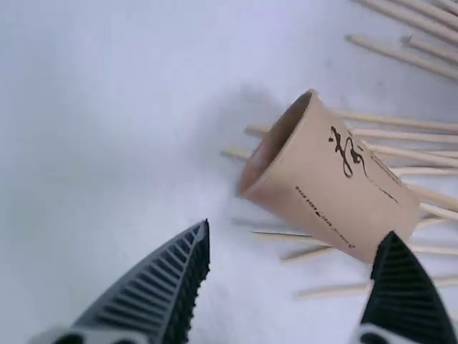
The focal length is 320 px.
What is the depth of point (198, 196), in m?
0.23
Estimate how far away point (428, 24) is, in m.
0.19
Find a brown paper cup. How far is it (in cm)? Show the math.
Pixel: (310, 172)
Edge pixels: (295, 225), (370, 152)
Size in pixels = √((370 - 295)² + (225 - 152)²) = 105 px
Real size ≈ 5.2 cm
Depth = focal length · real size / size in pixels = 320 · 5.2 / 105 = 15.8 cm
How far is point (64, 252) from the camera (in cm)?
25.6
